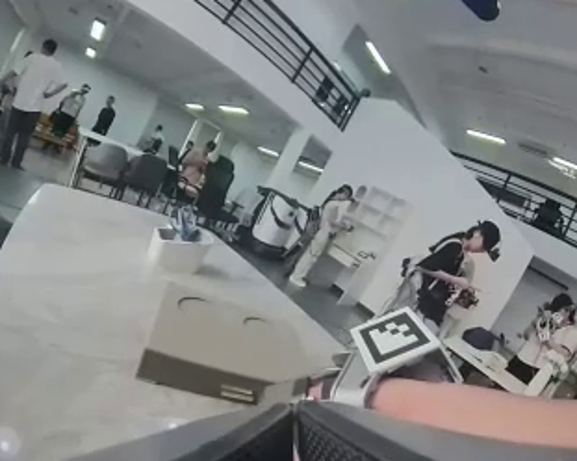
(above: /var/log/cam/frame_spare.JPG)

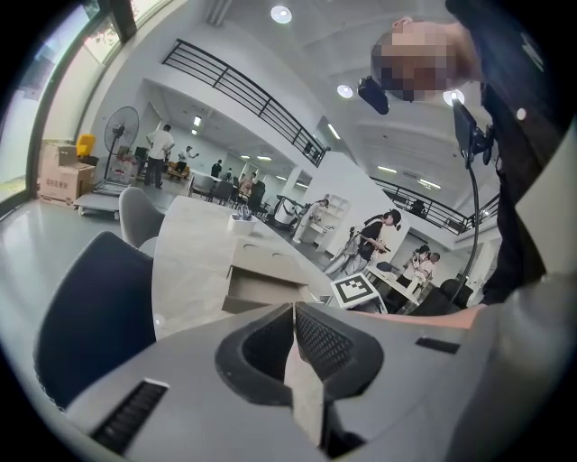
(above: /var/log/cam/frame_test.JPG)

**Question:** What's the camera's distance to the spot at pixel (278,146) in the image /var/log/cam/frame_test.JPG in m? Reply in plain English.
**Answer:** Somewhere near 3.80 metres.

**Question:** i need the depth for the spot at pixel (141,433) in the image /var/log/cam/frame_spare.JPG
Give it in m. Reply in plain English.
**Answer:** Roughly 0.21 metres.

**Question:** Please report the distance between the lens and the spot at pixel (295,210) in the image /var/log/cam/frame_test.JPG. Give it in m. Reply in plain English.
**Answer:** That's 4.61 metres.

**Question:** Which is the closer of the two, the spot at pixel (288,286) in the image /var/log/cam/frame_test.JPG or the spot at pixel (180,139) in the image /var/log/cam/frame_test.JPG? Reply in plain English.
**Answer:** It looks like the spot at pixel (288,286) in the image /var/log/cam/frame_test.JPG is nearer.

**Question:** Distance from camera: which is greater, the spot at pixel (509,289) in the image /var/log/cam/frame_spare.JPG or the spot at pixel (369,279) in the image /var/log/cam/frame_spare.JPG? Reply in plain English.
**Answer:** I think the spot at pixel (369,279) in the image /var/log/cam/frame_spare.JPG.

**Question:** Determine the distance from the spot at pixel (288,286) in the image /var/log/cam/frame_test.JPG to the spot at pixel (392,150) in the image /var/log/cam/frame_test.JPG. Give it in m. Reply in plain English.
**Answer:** Roughly 7.81 metres in a straight line.

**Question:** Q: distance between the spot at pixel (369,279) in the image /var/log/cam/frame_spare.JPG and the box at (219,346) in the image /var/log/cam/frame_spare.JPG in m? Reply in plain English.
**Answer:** My estimate is 4.07 metres.

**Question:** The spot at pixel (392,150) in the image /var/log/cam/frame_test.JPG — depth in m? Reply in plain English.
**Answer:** Looks like 4.99 metres.

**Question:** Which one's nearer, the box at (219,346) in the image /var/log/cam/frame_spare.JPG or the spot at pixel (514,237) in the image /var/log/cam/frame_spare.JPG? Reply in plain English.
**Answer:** Pretty sure it's the box at (219,346) in the image /var/log/cam/frame_spare.JPG.

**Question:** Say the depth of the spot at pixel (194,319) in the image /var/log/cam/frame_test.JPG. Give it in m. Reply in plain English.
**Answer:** 0.19 metres, roughly.

